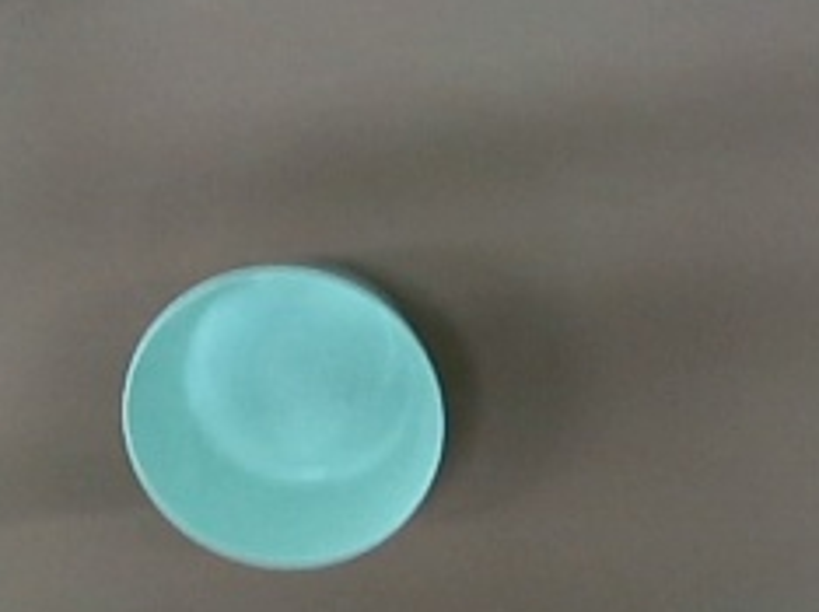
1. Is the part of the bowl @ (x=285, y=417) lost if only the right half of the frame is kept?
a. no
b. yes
b
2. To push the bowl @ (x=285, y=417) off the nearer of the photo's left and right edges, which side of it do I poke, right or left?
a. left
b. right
b
